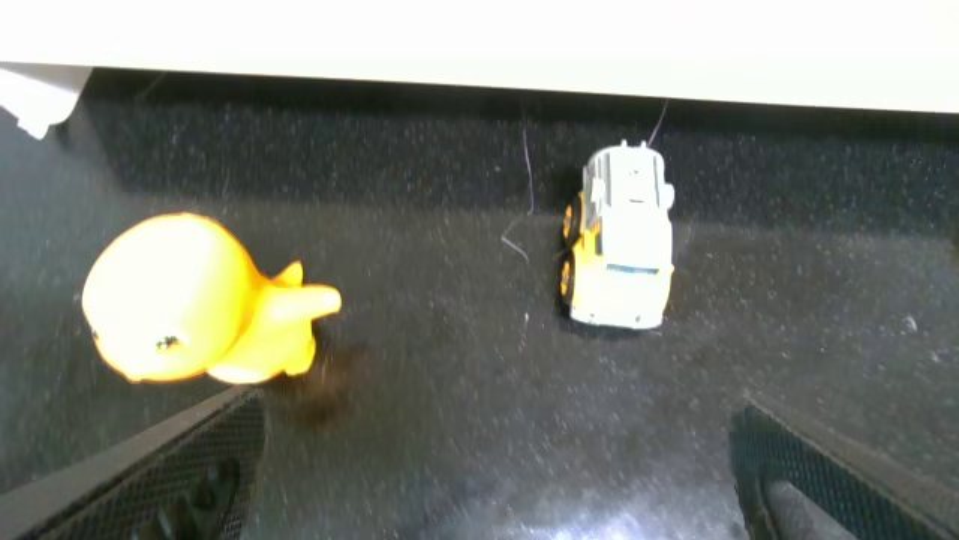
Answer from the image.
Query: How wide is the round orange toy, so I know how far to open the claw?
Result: 6.7 centimetres.
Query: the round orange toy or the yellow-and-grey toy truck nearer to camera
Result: The round orange toy.
